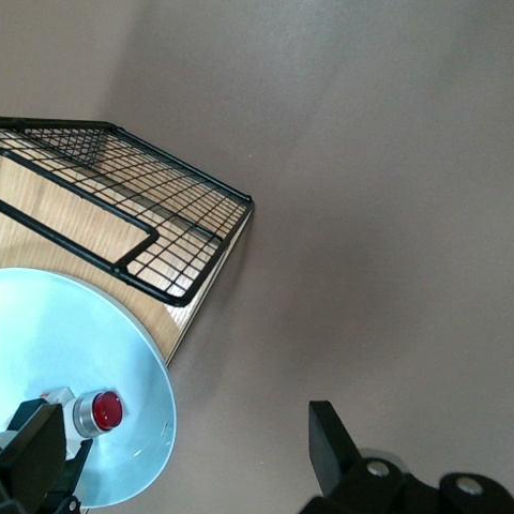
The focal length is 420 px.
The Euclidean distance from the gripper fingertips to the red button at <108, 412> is 130 mm.
